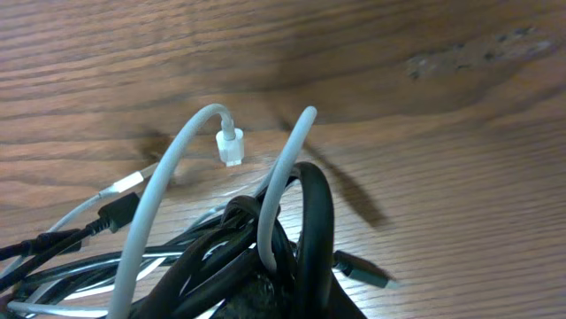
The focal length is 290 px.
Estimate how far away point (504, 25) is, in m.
0.170
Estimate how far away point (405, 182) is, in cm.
18.0
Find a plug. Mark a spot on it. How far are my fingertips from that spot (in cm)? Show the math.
Where the fingertips would meet: at (279, 263), depth: about 9.5 cm
Plug: at (228, 141), depth: about 18.4 cm
Forward = object depth - fingertip depth = 18.4 - 9.5 = 8.9 cm
Right of the fingertips: about -3.3 cm
Down from the fingertips: about -4.6 cm
Straight-line distance = sqrt(forward^2 + right^2 + down^2) = sqrt(8.9^2 + (-3.3)^2 + (-4.6)^2) = 10.5 cm
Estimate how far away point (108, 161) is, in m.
0.190
